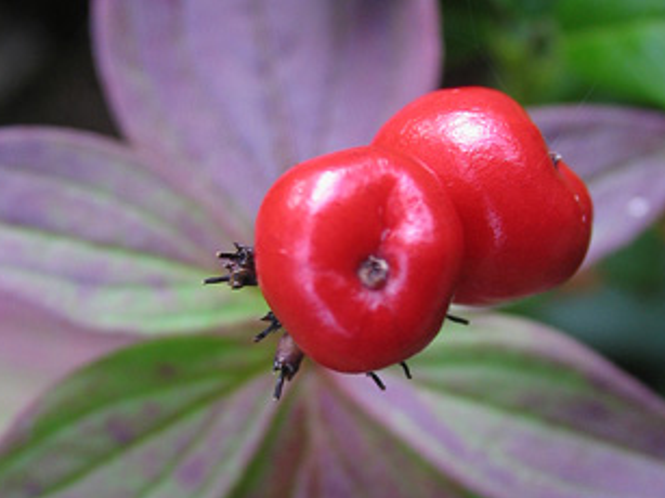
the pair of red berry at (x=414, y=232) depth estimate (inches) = 2.5
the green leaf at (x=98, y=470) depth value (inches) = 3.5
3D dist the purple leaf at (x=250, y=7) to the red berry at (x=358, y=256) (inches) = 1.4
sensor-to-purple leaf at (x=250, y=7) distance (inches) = 3.8
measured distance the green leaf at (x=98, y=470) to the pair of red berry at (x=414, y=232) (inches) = 1.3
